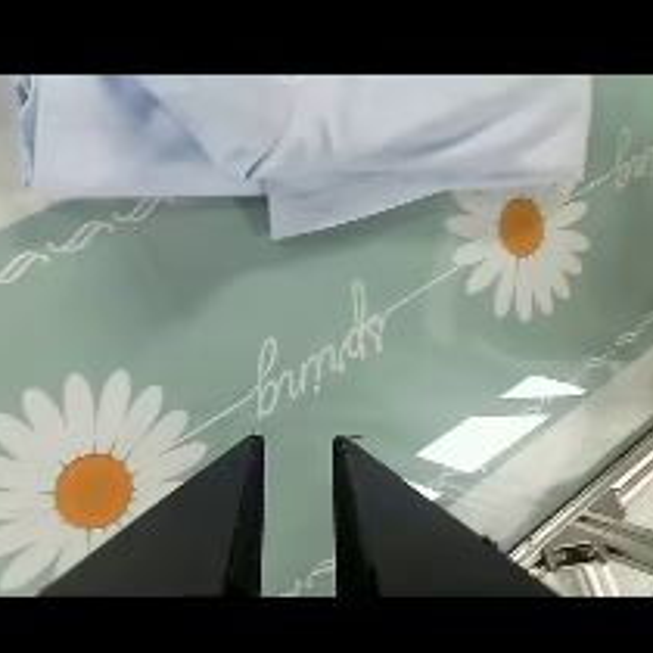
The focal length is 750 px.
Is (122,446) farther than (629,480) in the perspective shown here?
No

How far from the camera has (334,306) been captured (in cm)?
42.9

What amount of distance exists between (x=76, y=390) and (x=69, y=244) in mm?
71

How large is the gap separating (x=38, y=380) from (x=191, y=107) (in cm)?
15.7

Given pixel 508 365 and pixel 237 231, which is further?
pixel 508 365

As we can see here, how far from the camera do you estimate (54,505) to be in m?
0.36

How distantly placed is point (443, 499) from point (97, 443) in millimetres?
220

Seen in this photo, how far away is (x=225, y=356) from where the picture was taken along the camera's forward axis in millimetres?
398

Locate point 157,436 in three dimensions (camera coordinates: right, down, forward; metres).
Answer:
(-0.087, 0.057, 0.382)

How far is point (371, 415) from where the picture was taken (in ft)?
1.46

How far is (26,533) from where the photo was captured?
351 mm

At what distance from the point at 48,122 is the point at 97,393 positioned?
13.1 centimetres

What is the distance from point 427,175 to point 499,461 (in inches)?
7.51

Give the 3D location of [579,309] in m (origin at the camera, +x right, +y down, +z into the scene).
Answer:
(0.174, -0.012, 0.519)

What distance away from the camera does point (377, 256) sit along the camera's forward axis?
44.2cm

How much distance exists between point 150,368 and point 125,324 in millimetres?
26

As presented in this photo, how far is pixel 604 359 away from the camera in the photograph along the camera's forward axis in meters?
0.53

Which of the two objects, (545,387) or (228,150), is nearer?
(228,150)

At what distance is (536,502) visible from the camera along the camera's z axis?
50.9cm

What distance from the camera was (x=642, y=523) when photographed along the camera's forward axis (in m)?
0.55

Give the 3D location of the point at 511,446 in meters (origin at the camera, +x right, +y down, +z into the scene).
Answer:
(0.122, 0.079, 0.496)
